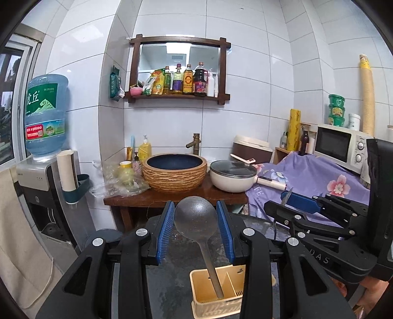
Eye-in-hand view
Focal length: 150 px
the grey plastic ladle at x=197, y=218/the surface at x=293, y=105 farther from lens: surface at x=293, y=105
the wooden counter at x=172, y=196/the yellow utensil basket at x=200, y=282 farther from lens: wooden counter
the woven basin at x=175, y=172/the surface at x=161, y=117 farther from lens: surface at x=161, y=117
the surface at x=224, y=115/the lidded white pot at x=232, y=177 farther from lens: surface at x=224, y=115
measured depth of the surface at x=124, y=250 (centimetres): 5.9
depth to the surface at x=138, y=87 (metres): 0.874
